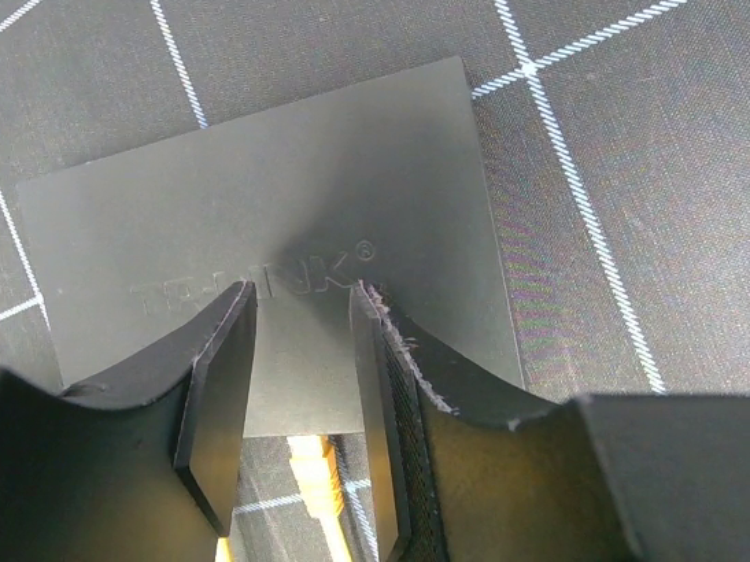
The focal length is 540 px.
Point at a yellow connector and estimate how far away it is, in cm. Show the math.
Position in the image: (313, 462)
Opposite edges: (305, 501), (342, 495)
Size in the image = √((342 - 305)² + (501 - 495)²) = 37 px
Real size ≈ 1.3 cm
Distance = focal length · real size / size in the image = 540 · 1.3 / 37 = 19.0 cm
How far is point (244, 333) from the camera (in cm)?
12.5
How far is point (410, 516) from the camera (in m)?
0.074
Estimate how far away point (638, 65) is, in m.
0.145
